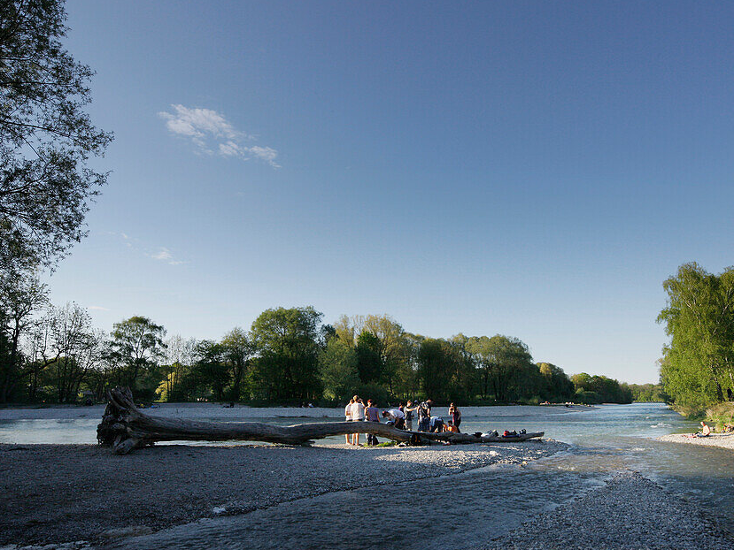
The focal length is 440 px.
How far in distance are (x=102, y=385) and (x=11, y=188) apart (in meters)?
77.0

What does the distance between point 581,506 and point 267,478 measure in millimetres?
7964

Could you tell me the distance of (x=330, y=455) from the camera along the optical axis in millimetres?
17246

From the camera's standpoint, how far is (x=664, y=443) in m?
24.9

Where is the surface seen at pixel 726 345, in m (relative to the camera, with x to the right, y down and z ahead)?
(36.47, 7.11, 41.42)

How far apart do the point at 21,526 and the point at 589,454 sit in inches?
814

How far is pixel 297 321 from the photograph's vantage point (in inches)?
3088

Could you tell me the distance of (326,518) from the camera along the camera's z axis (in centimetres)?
889

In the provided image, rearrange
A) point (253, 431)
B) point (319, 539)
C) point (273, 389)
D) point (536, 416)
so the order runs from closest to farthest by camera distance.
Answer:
point (319, 539) < point (253, 431) < point (536, 416) < point (273, 389)

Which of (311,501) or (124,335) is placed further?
(124,335)

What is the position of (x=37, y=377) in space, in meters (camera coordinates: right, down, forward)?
(-49.64, 15.35, 72.57)

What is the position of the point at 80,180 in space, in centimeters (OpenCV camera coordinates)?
(-794, -268, 1297)

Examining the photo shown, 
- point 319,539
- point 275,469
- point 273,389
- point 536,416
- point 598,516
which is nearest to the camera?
point 319,539

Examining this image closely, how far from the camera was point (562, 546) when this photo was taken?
7064 mm

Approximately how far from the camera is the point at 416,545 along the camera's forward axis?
7349 mm

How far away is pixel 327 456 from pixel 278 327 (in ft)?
208

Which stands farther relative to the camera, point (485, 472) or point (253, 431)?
point (253, 431)

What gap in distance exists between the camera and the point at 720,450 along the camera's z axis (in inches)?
823

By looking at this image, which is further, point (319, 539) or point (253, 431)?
point (253, 431)

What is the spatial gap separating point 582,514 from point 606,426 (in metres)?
39.5

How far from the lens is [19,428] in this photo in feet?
118

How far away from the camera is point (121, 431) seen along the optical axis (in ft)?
51.3

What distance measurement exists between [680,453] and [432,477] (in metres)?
14.5
